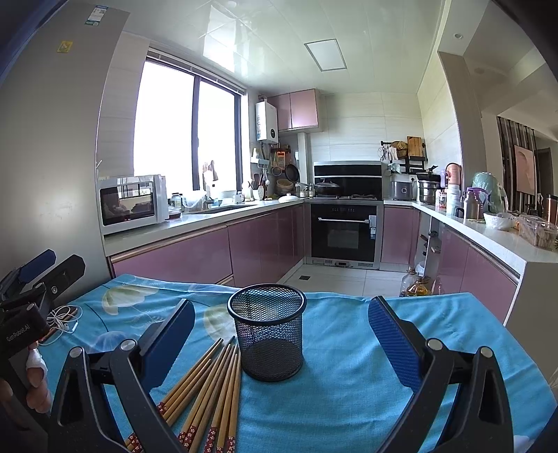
(1) Give the depth of the spot at (209, 145) relative to the camera. In cm, please.
Solution: 198 cm.
(2) what is distance of the spot at (392, 250) to the camera
In cm, please.
Solution: 215 cm.
(3) Give a pixel on the microwave, and its distance along the optical axis in cm. (Use "can't see it" if it's out of view.)
Solution: (131, 204), 82 cm
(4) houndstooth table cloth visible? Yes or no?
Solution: No.
(5) Judging from the image, how far is the spot at (381, 88) from the blue floral tablecloth at (349, 383) (cm)? (Use "can't see it" if it's out of view.)
Solution: 311 cm.
